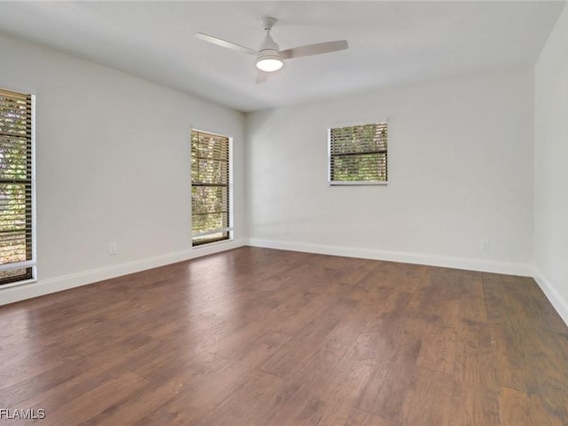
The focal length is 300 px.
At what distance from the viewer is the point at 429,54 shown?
3245mm

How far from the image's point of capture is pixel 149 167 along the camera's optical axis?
13.9ft

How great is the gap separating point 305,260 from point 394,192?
168 centimetres

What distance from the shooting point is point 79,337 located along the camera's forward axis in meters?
2.27

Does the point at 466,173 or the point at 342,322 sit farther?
the point at 466,173

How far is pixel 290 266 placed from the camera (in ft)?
14.1

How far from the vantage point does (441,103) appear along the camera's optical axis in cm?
402

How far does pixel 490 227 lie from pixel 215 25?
3.89 metres

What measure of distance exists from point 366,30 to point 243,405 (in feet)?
10.1

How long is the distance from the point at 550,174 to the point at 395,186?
184 cm

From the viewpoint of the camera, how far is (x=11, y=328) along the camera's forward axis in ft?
8.03

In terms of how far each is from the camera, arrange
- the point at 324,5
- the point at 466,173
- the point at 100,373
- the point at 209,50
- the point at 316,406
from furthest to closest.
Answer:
1. the point at 466,173
2. the point at 209,50
3. the point at 324,5
4. the point at 100,373
5. the point at 316,406

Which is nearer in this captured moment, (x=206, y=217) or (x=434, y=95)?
(x=434, y=95)

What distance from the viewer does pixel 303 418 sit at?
1.41m

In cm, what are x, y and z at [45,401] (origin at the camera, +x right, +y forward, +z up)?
(-120, 158, -95)

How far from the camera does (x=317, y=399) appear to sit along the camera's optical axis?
154 cm

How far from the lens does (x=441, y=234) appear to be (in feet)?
13.5

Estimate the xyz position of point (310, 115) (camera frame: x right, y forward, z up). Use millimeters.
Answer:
(461, 5123, 1650)

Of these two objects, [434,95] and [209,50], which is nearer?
[209,50]

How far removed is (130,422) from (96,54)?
356 cm

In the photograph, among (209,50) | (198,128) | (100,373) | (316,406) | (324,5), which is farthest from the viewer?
(198,128)

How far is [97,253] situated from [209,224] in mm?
1858

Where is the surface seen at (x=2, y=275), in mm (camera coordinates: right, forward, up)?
(-2718, 3054, -609)
